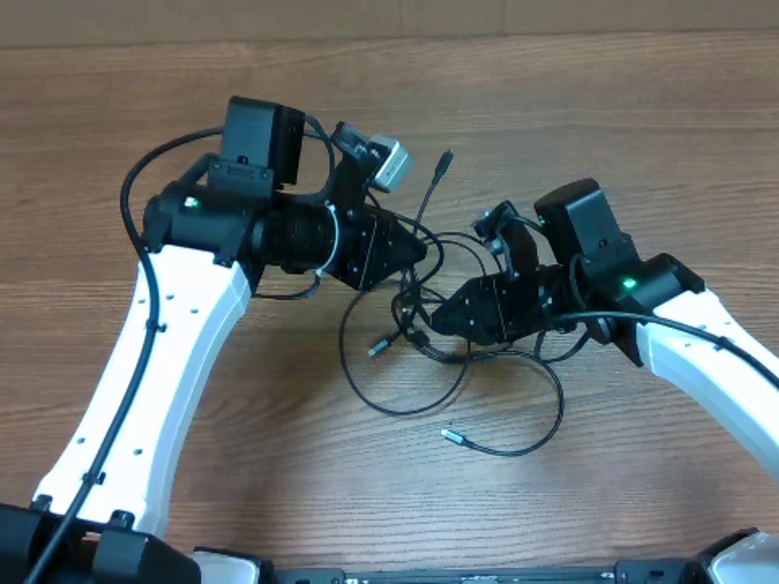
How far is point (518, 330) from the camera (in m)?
0.710
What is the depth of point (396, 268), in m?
0.691
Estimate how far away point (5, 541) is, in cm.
39.1
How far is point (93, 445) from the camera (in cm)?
42.0
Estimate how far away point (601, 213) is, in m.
0.621
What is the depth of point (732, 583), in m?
0.641
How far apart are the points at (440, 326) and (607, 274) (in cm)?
20.2
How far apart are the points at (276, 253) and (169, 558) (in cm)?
22.1
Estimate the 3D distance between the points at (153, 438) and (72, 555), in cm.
9.9
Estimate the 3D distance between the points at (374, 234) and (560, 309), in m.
0.193
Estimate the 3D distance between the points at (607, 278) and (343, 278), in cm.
22.7
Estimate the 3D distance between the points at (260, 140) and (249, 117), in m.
0.019
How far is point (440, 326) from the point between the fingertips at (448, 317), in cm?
2.8
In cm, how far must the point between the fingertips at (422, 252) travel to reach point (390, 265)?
4.8
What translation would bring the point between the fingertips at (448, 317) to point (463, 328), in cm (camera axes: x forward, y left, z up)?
-4.5, -1.4, -1.0
